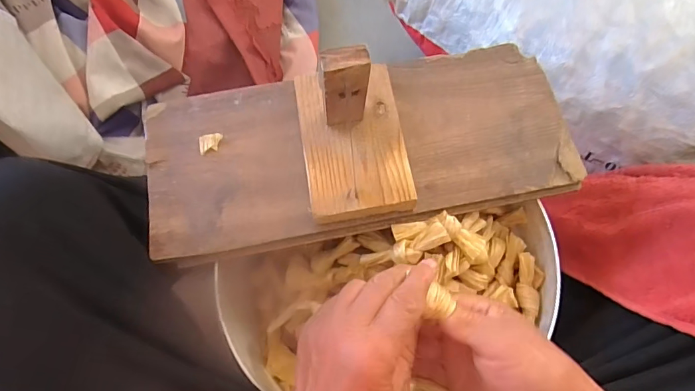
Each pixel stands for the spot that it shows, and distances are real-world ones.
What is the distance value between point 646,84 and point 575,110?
7.8 cm

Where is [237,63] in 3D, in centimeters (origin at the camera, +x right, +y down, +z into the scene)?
(-18.5, -22.1, 74.3)

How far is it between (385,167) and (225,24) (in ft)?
1.61

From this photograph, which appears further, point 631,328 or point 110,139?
point 110,139

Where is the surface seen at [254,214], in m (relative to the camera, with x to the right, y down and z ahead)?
(-0.082, 0.017, 0.392)

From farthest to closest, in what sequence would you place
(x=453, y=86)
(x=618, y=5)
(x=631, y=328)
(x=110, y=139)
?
(x=110, y=139), (x=618, y=5), (x=453, y=86), (x=631, y=328)

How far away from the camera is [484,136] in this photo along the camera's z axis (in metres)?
0.41

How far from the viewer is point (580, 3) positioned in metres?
0.55

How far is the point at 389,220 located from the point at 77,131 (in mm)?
451

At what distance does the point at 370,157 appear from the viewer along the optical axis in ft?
1.27

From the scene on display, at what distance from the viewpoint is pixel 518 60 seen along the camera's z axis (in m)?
0.44

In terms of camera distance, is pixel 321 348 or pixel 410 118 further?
pixel 410 118

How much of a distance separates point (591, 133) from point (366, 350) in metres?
0.46

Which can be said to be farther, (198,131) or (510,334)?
(198,131)

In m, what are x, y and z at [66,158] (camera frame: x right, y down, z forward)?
(-0.375, -0.049, 0.592)

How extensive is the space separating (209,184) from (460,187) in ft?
0.74

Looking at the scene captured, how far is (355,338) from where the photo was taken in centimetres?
26.6

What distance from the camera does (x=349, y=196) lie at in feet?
1.22

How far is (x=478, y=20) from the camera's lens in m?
0.61

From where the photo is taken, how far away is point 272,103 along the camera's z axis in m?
0.43

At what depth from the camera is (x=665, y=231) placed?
15.74 inches

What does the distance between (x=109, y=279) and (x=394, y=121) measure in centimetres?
25.7

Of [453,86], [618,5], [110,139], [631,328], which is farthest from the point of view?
[110,139]
